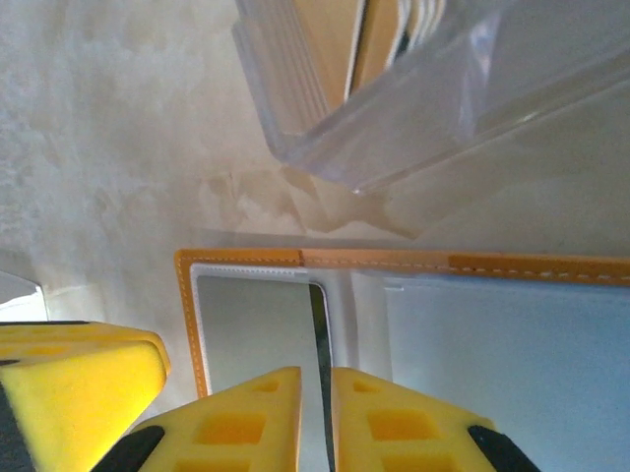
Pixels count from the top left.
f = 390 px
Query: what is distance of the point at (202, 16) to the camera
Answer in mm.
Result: 129 mm from the camera.
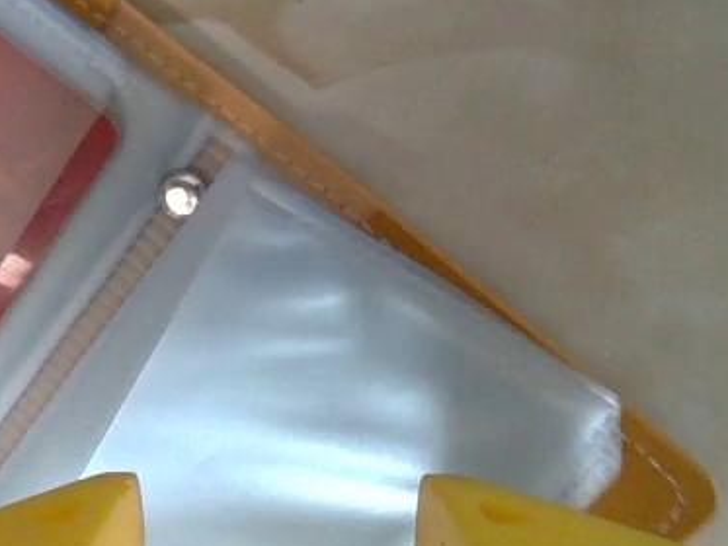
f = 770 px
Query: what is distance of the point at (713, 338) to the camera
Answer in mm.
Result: 106 mm from the camera.
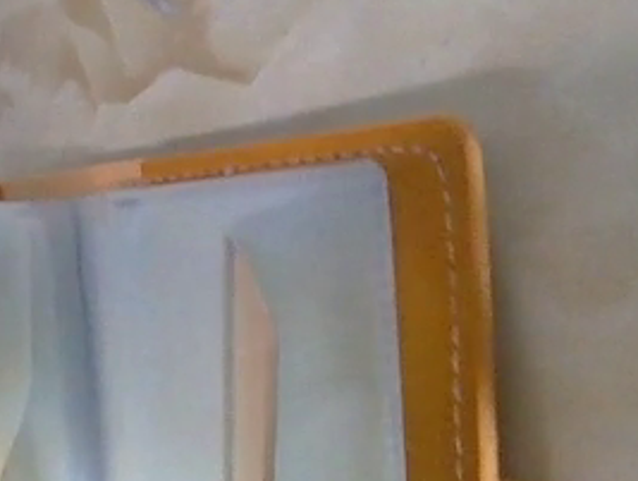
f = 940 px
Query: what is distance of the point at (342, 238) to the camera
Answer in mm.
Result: 110 mm from the camera.
